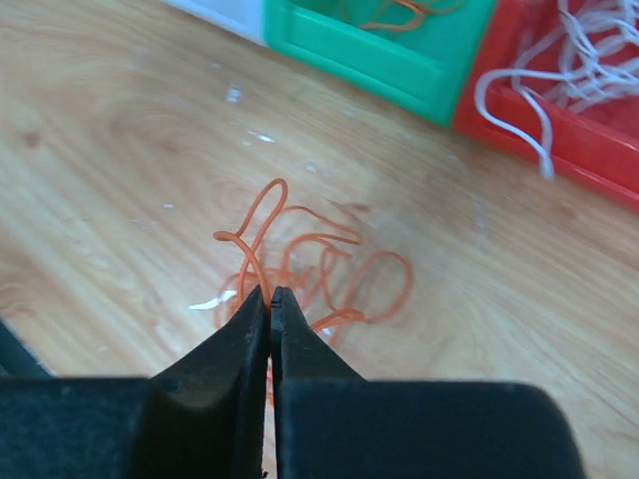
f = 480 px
Operator: Range to point (138, 211), in centimetres?
Robot: 31.9 centimeters
Operator: How far into the scene is point (435, 41), counting from the camera, in centimetres?
Robot: 28.4 centimeters
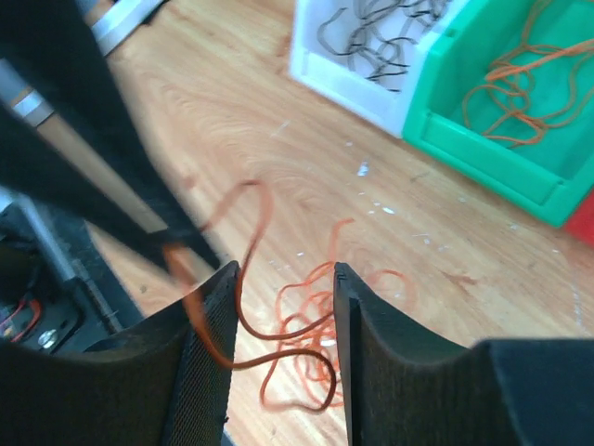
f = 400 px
Operator: Range to point (187, 53), in centimetres?
Robot: 45.4 centimeters
Operator: How far into the scene is point (463, 340), counting from the camera, in centimetres?
Robot: 26.5 centimeters
